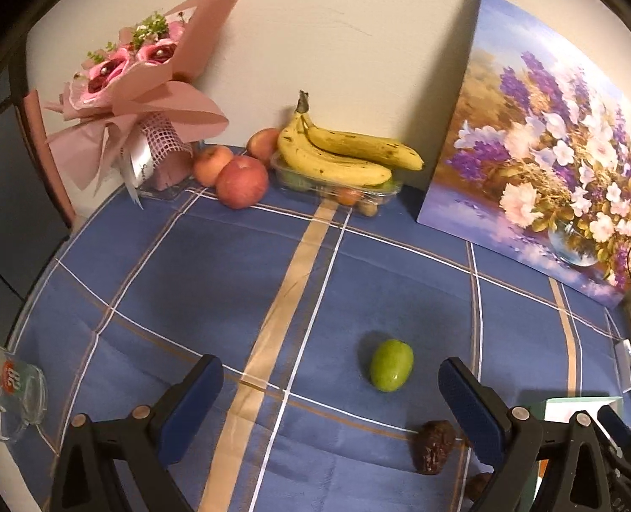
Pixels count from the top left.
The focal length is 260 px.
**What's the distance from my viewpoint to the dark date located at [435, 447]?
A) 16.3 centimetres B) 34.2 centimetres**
A)

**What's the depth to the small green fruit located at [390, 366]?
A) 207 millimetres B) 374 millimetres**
A)

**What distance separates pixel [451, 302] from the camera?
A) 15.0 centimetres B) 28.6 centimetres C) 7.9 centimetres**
B)

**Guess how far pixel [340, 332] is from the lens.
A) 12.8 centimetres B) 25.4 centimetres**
B)

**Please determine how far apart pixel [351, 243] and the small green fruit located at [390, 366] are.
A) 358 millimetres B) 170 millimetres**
B)

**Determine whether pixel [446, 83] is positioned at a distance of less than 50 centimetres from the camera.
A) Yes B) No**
A)

